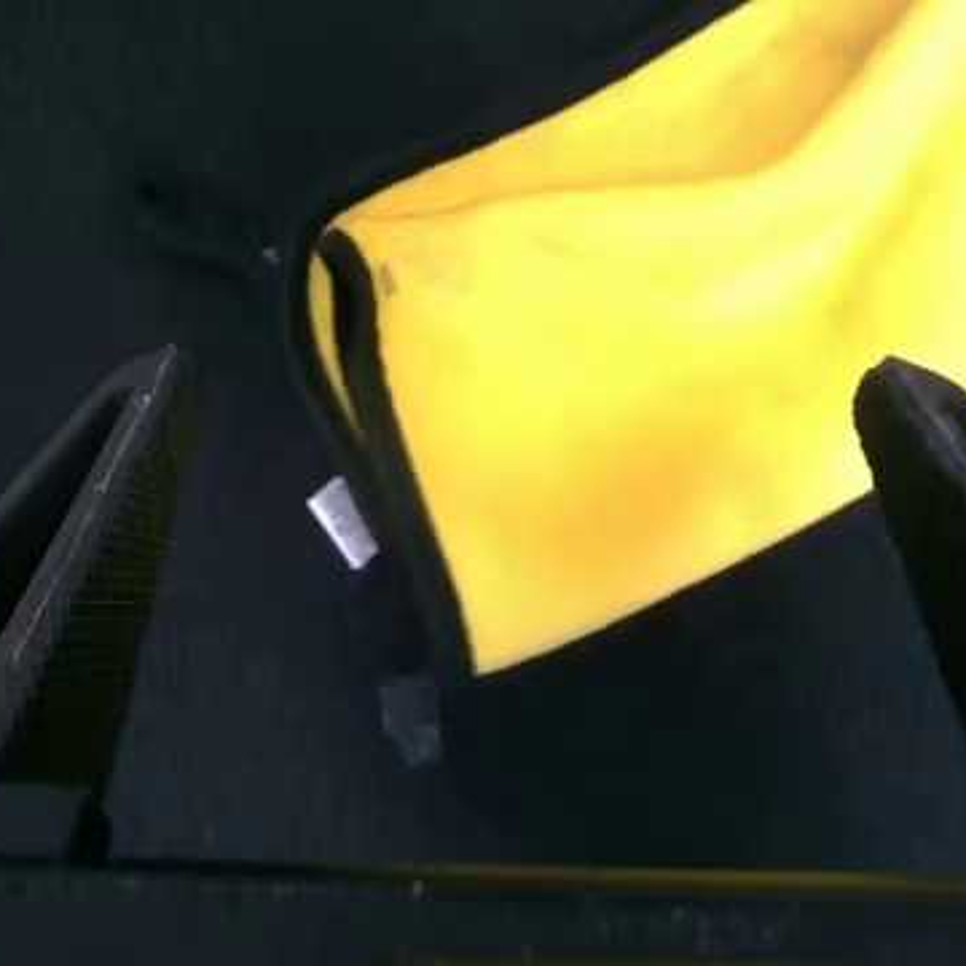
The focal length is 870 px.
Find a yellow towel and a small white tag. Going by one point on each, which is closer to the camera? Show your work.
Yellow towel: at (951, 183), depth ≈ 22.0 cm
Small white tag: at (331, 505), depth ≈ 24.6 cm
Comparison: 22.0 < 24.6
Closer to the camera: yellow towel
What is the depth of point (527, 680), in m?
0.252
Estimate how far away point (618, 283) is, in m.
0.230
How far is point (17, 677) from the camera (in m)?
0.079
